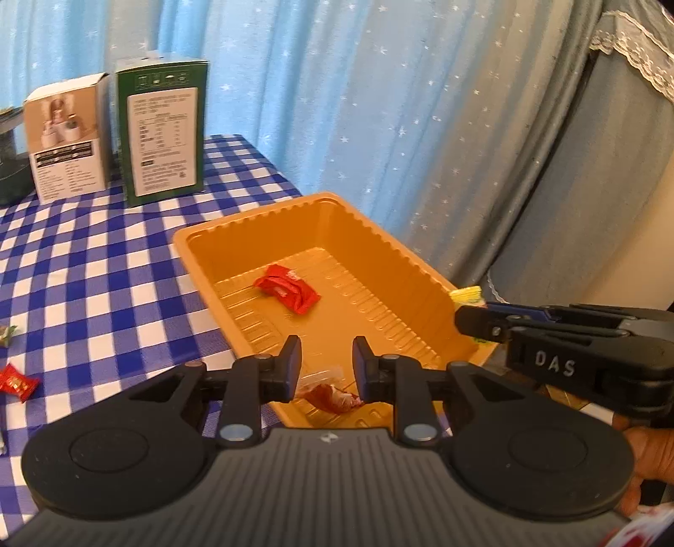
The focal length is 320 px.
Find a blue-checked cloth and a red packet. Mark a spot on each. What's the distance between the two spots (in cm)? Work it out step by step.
Blue-checked cloth: at (99, 295), depth ≈ 27.5 cm
Red packet: at (279, 282), depth ≈ 31.8 cm
Gap across the image ≈ 19.9 cm
Depth gap = 31.8 - 27.5 = 4.3 cm
Distance = √(gap across the image² + depth gap²) = √(19.9² + 4.3²) = 20.4 cm
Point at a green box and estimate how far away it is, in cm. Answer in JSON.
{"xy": [160, 91], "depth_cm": 31.4}
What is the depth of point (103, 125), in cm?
37.1
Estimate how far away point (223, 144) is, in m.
0.62
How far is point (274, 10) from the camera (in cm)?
49.3
